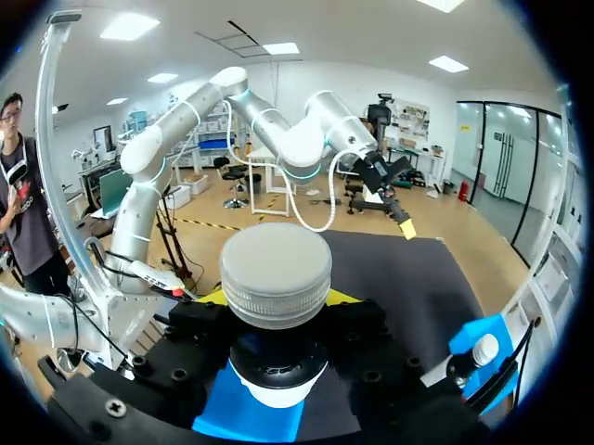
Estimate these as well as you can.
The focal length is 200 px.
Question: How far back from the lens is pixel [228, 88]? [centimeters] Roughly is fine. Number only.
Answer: 50

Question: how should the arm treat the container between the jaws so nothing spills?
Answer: Keep it upright and grip gently.

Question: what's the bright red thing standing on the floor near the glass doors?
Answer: It looks like a fire extinguisher.

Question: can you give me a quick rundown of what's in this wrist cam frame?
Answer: It's a bright lab or workshop with a wood-toned floor, workbenches and glass doors on the right. A white robot arm arches across the middle, and a man stands at the left edge. Up close, the black gripper is around a bottle with a ribbed, whitish cap, over a dark work surface.

